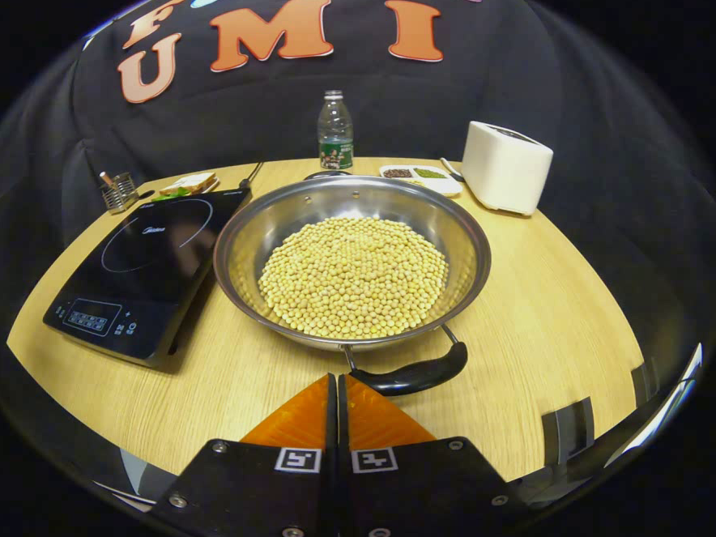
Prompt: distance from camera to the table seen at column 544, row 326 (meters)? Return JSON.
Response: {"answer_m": 0.232}

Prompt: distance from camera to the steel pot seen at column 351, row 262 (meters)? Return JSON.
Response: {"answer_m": 0.269}

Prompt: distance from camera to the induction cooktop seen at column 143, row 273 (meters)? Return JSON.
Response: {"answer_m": 0.214}

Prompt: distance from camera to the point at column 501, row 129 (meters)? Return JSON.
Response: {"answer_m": 0.423}

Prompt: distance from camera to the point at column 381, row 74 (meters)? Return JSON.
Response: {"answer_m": 0.528}

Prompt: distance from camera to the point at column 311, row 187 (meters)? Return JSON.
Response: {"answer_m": 0.304}

